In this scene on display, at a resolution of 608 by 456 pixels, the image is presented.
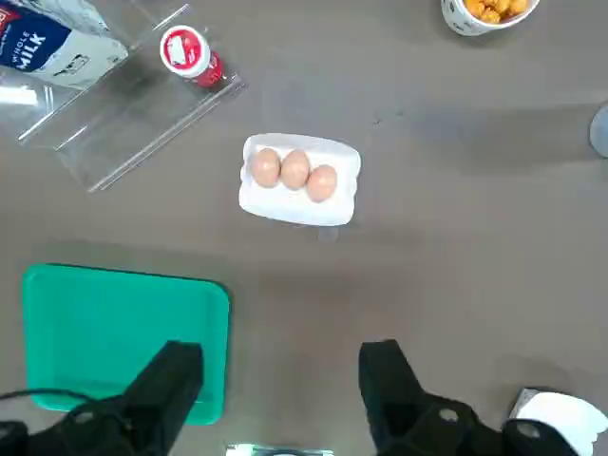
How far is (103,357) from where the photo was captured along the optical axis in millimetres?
633

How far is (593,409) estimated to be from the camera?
610 mm

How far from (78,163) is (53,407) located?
43.0 centimetres

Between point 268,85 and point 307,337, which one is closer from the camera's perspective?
point 268,85

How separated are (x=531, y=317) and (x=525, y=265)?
9.4 cm

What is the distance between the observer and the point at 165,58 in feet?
1.408

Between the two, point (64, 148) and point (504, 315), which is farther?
point (504, 315)

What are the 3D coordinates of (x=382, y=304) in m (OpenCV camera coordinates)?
(0.125, 0.121, 0.612)

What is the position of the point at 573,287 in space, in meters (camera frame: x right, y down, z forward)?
(0.441, 0.092, 0.603)

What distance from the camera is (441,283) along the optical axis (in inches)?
23.74

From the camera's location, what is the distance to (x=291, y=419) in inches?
25.95

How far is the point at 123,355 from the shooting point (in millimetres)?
633

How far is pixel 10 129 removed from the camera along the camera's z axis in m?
0.557

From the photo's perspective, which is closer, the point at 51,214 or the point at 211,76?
the point at 211,76

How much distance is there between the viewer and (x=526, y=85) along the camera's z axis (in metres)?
0.539

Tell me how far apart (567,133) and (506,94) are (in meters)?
0.113

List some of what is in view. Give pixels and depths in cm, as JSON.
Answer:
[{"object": "egg box", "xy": [299, 179], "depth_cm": 53.9}, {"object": "snack box", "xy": [561, 419], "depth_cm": 62.2}]

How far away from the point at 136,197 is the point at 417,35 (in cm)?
48.9
